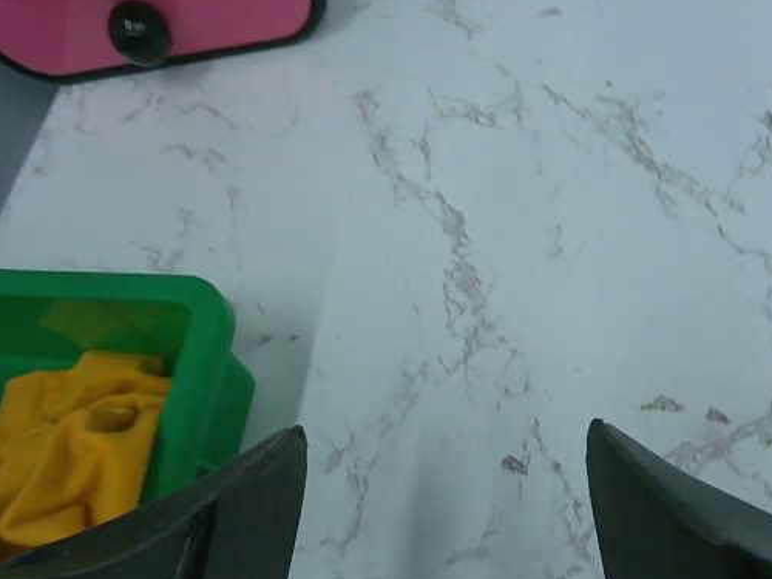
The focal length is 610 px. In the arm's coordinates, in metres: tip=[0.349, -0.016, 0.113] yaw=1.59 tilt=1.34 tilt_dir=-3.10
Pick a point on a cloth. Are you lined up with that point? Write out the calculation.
Cloth: pixel (60, 471)
Where the gripper would land if lowered vertically: (477, 520)
Gap right in the image ≈ -0.123 m
Gap up in the image ≈ 0.004 m
Image right, in the arm's axes = (cos(yaw), sin(yaw)) = (cos(1.59), sin(1.59)) = (-0.019, 1.000)
Image up, in the arm's axes = (-sin(yaw), cos(yaw)) = (-1.000, -0.019)
Move = gap right * image right + gap up * image up = -0.123 * (-0.019, 1.000) + 0.004 * (-1.000, -0.019) = (-0.002, -0.123) m
Goal = tip + move = (0.349, -0.016) + (-0.002, -0.123) = (0.347, -0.139) m
Length of the move = sqrt((-0.002)^2 + (-0.123)^2) = 0.123 m
Lined up (within 0.02 m)? 0.123 >= 0.02, so no
